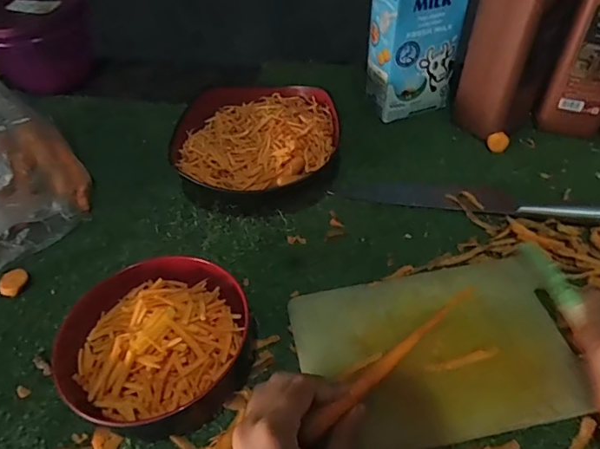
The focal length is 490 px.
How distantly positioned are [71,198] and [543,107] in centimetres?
56.3

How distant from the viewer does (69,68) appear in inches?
26.90

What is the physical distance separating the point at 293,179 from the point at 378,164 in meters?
0.14

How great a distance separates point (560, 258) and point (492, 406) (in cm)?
17.6

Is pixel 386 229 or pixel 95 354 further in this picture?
pixel 386 229

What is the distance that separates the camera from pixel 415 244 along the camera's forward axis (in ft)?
1.60

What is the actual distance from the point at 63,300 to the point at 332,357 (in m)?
0.26

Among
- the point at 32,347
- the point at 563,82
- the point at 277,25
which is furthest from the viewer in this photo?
the point at 277,25

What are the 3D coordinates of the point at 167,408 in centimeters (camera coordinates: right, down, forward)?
(-9.7, 13.4, 35.2)

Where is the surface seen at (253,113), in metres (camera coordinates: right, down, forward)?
(-0.055, -0.131, 0.567)

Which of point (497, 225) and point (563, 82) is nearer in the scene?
point (497, 225)

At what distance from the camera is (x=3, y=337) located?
42.8 cm

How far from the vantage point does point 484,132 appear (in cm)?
58.9

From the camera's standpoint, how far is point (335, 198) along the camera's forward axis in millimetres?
540

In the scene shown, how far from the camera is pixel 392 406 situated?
1.187ft

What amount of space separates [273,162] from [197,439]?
0.887 feet

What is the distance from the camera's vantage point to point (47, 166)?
56.2 cm

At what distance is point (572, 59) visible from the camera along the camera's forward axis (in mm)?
545

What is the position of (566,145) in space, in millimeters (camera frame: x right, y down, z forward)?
(322, -96, 590)

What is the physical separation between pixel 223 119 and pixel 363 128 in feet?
0.58

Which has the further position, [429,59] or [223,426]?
[429,59]

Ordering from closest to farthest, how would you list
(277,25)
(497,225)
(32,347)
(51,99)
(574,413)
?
(574,413)
(32,347)
(497,225)
(51,99)
(277,25)

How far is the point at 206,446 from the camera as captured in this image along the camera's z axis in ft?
1.16
